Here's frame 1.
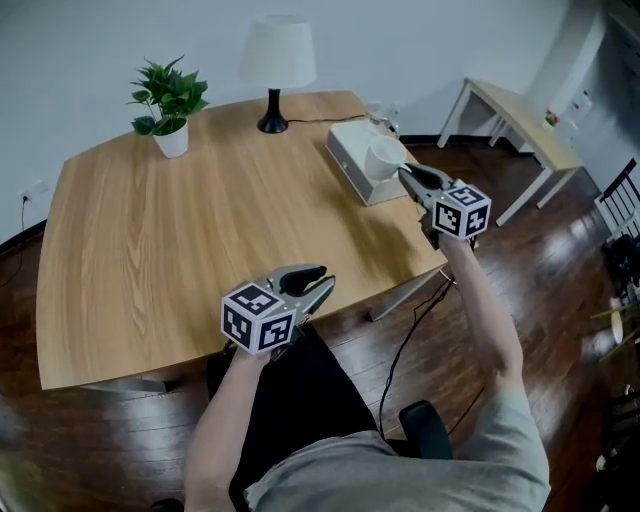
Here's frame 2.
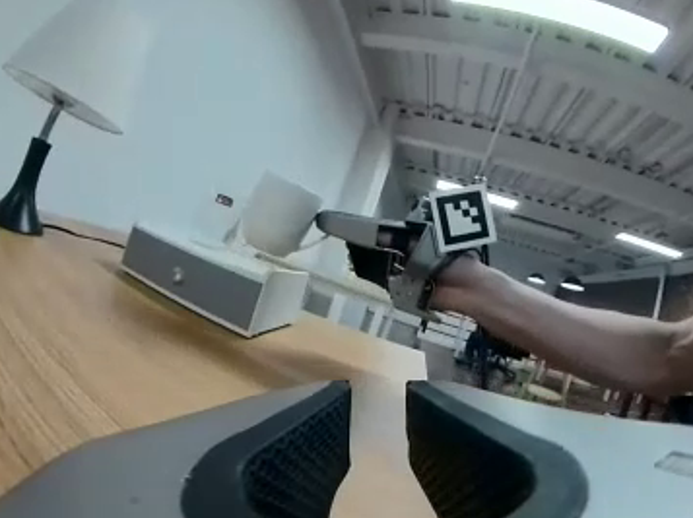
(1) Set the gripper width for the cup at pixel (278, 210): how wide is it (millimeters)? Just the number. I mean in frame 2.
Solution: 75
